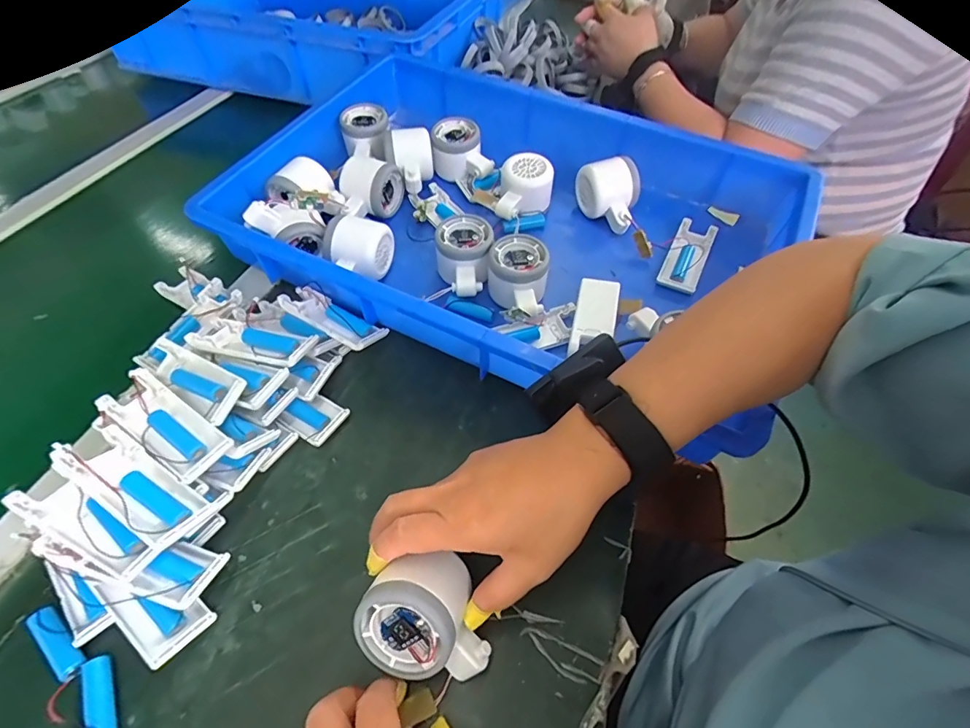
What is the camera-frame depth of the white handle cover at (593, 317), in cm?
44.9
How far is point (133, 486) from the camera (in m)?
0.291
